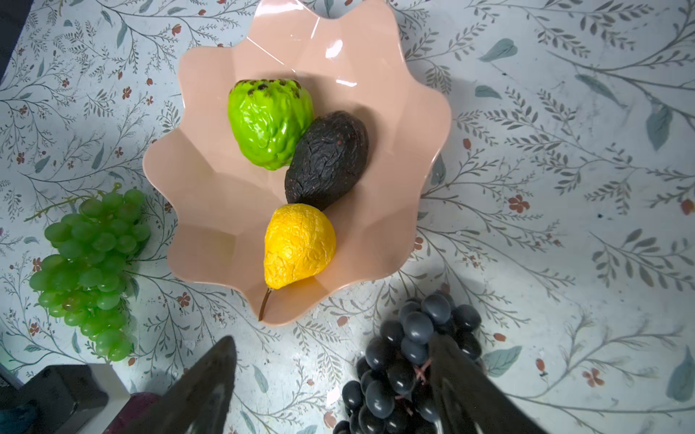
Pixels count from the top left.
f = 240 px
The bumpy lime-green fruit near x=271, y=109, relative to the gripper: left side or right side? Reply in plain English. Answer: Left, as far as I can tell.
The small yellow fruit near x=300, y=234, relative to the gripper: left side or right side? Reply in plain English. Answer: Left, as far as I can tell.
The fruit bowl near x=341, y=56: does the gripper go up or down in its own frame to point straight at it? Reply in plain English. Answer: Shift up.
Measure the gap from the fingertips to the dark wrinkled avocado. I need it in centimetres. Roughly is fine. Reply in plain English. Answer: 13 cm away.
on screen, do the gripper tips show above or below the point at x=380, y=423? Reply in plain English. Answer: In the camera image, the gripper tips are above the point at x=380, y=423.
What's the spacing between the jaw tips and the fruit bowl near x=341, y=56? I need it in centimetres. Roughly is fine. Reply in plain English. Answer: 22 cm from the fingertips.
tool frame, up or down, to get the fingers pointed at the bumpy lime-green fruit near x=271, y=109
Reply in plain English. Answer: Shift up.
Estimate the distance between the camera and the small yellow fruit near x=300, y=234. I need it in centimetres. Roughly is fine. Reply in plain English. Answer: Roughly 17 cm.
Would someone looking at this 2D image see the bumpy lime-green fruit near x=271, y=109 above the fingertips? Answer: Yes.
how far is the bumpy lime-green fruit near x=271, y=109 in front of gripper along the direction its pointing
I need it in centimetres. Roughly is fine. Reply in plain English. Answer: Around 14 cm forward.
